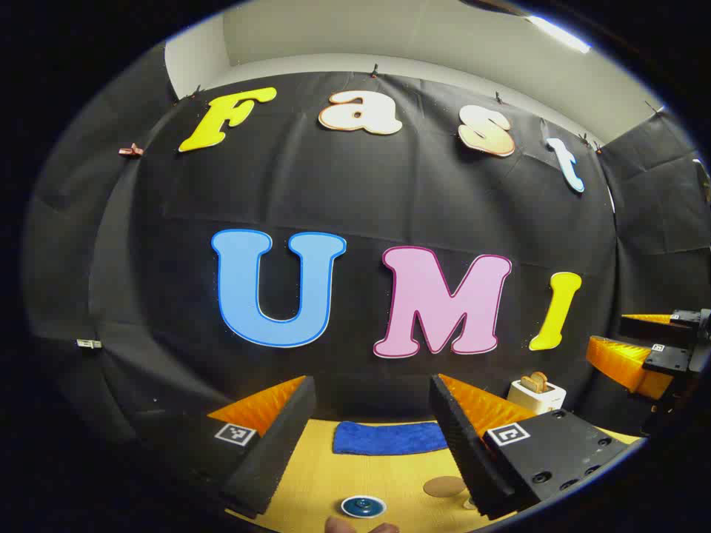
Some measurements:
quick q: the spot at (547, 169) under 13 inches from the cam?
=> No
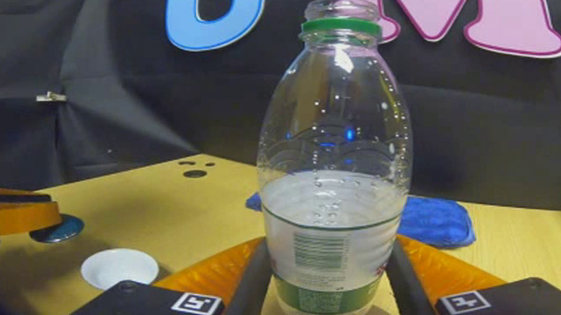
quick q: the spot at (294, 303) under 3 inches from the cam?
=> No
